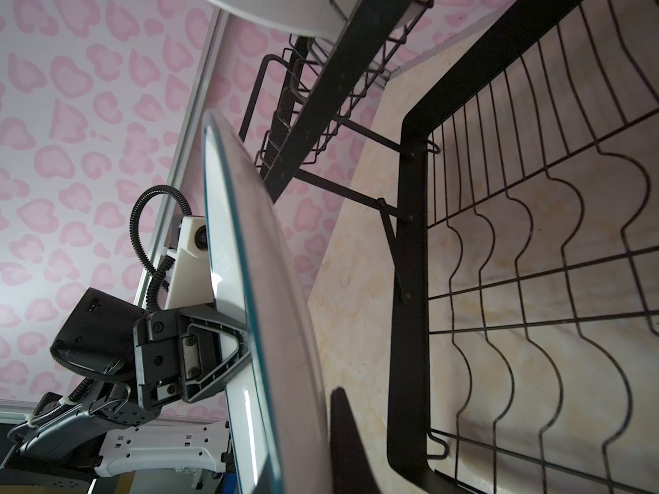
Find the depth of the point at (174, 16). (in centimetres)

57.0 cm

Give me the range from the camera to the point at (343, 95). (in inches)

5.7 in

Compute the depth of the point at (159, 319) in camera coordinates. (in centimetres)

20.4 cm

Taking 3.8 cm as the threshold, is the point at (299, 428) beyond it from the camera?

yes

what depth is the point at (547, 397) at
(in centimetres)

22.3 cm

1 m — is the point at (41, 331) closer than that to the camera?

yes

